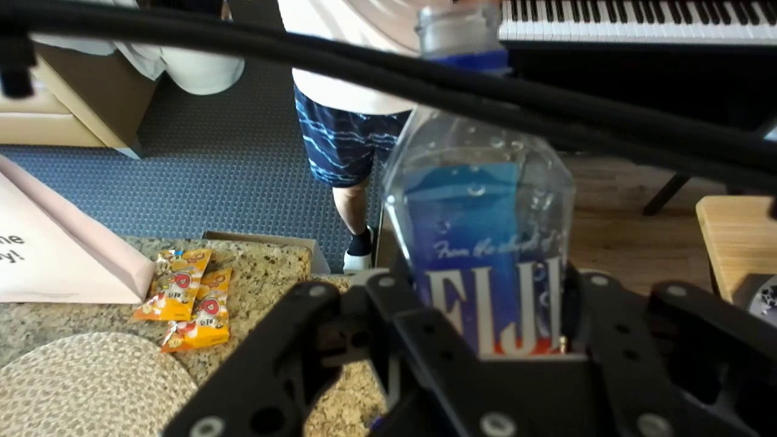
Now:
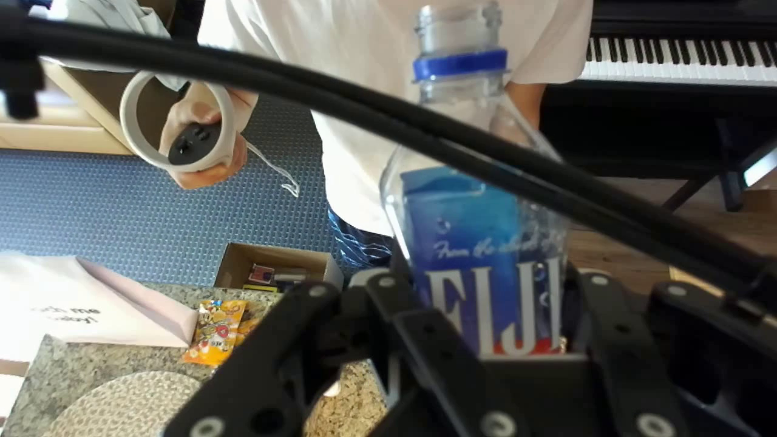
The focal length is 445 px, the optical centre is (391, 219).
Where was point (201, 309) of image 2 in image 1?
[159, 260]
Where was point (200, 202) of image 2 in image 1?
[176, 196]
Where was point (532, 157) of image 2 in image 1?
moved
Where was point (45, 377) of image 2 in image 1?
out of view
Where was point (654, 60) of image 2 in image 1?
[654, 23]
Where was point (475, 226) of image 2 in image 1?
moved
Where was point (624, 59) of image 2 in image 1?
[623, 22]
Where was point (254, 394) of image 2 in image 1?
on the gripper
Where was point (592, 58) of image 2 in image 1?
[590, 22]
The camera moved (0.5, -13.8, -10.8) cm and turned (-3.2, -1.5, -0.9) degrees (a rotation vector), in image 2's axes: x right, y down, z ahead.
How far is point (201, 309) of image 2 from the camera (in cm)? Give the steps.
Match in image 1: (159, 260)
Lens distortion: small
Without the rotation = (159, 260) rotated by (3.2, 1.5, 0.9) degrees = (174, 231)
Disparity in y = 231 - 309 = -78 px
Pixels from centre = 231 - 219 = 12 px
Depth = (focal length * move down - pixels from centre * move ahead) / disparity = (445 * (-13.8) - 12 * (-10.8)) / (-78) = (-6141 - (-129.6)) / (-78) = -6011.4 / (-78) = 77.1 cm
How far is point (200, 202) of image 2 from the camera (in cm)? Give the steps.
Match in image 1: (176, 196)
Lens distortion: small
Without the rotation = (176, 196) rotated by (3.2, 1.5, 0.9) degrees = (190, 168)
Disparity in y = 168 - 202 = -34 px
Pixels from centre = 168 - 219 = -51 px
Depth = (focal length * move down - pixels from centre * move ahead) / disparity = (445 * (-13.8) - (-51) * (-10.8)) / (-34) = (-6141 - 550.8) / (-34) = -6691.8 / (-34) = 196.8 cm
